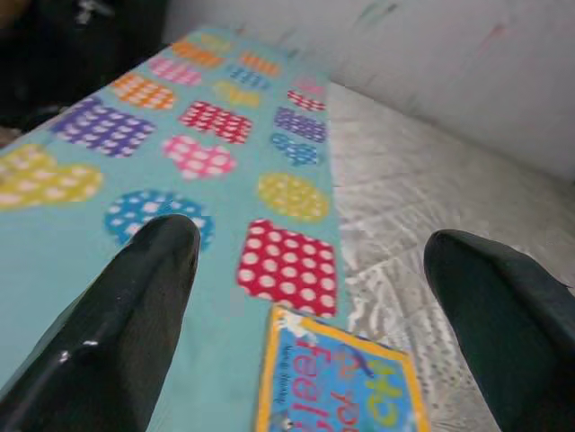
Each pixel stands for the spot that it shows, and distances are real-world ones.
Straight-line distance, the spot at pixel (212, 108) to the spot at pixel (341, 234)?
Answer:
39.2 cm.
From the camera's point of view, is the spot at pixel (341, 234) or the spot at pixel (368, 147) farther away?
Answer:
The spot at pixel (368, 147).
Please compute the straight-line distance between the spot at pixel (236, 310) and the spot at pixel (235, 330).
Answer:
2.7 cm.
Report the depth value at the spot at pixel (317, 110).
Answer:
101.2 cm.
